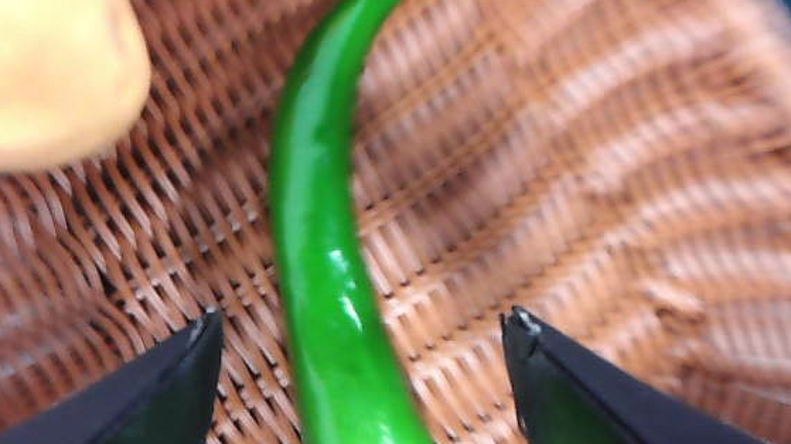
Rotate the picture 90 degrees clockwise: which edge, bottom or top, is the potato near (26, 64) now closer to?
top
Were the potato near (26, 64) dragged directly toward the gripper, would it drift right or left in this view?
right
